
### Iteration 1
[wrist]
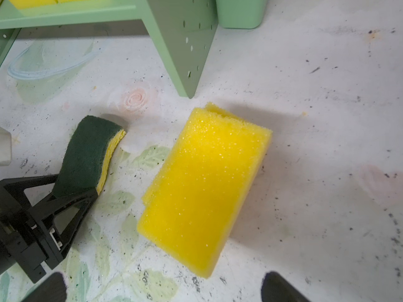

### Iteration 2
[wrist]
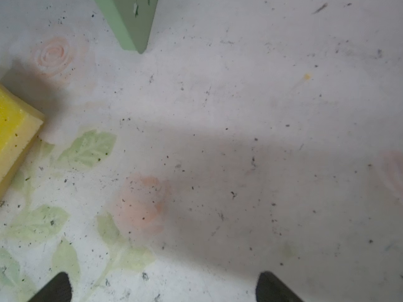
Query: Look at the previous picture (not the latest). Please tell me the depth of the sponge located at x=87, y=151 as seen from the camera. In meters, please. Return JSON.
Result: {"value_m": 0.256}
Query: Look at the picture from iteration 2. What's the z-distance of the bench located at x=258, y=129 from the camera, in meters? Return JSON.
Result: {"value_m": 0.163}
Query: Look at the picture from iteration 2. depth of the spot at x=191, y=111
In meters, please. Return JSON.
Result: {"value_m": 0.166}
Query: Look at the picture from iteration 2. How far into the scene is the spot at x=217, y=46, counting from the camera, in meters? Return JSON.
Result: {"value_m": 0.175}
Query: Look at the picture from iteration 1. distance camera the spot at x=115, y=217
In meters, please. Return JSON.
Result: {"value_m": 0.241}
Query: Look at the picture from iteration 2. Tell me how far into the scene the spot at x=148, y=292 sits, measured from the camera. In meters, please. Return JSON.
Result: {"value_m": 0.142}
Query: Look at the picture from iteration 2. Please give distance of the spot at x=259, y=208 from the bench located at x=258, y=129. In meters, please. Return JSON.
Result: {"value_m": 0.053}
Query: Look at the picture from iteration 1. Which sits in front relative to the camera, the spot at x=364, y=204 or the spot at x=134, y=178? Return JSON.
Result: {"value": "spot at x=364, y=204"}
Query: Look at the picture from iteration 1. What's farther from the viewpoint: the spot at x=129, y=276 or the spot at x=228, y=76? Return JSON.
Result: {"value": "spot at x=228, y=76"}
